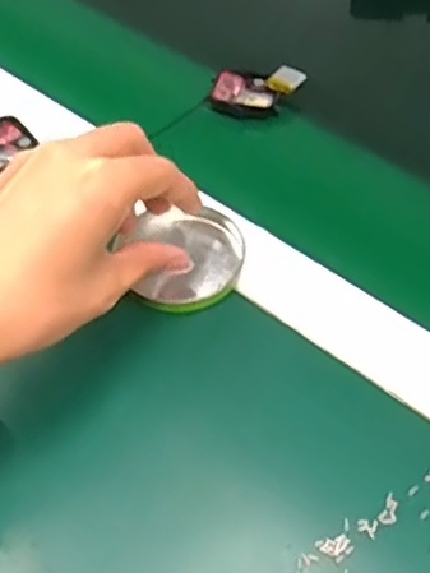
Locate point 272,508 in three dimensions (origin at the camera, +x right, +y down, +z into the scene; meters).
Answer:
(0.024, 0.090, 0.324)

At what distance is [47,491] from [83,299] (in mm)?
85

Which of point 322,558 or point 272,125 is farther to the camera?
point 272,125

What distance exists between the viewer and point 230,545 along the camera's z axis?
315 millimetres

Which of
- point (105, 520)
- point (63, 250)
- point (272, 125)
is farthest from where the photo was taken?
point (272, 125)

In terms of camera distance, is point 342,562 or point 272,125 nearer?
point 342,562

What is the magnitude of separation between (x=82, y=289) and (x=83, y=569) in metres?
0.109

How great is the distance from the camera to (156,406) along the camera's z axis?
356mm

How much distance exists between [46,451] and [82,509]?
32 millimetres

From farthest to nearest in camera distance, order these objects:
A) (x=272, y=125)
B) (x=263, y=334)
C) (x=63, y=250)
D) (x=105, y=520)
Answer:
(x=272, y=125) → (x=263, y=334) → (x=105, y=520) → (x=63, y=250)

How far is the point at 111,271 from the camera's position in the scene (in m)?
0.325

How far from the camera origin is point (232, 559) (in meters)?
0.311

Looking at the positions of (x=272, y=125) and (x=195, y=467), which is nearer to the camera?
(x=195, y=467)

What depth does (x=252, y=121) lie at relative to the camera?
491mm

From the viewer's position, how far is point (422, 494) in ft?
1.062

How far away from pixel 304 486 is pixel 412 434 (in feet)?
0.178

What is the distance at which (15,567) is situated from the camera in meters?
0.313

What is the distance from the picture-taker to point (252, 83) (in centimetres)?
49.9

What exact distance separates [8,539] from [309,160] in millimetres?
285

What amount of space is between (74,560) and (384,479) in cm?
12.9

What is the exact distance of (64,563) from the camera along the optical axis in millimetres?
314

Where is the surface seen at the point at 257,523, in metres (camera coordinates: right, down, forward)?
(0.017, 0.095, 0.320)

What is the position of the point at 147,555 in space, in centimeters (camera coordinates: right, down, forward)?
(-2.6, 10.5, 31.4)
